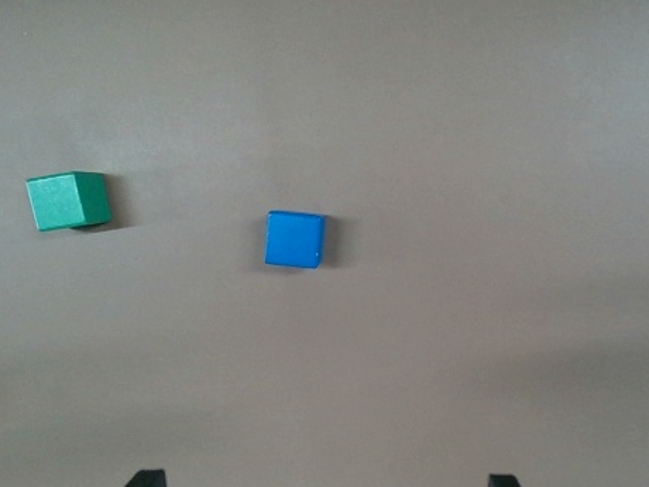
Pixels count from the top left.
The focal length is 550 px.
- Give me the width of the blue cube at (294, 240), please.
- 55 mm
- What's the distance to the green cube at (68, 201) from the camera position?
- 504 mm
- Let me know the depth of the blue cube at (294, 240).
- 511 mm
